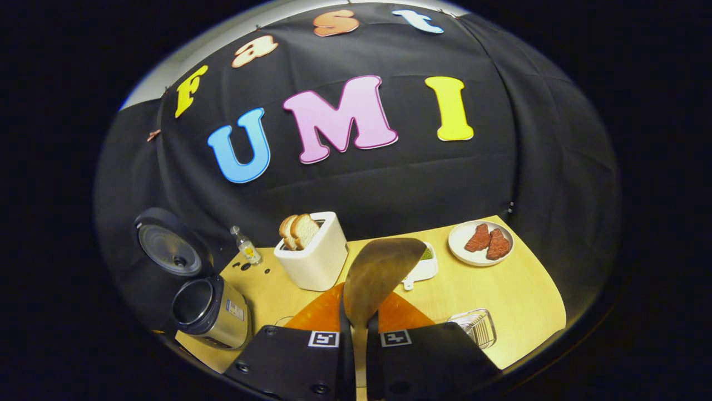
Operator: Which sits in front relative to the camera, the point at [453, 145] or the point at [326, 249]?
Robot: point at [326, 249]
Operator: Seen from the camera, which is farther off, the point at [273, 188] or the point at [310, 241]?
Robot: point at [273, 188]
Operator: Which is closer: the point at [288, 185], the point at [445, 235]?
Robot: point at [445, 235]
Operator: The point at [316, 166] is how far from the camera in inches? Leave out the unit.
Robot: 25.1
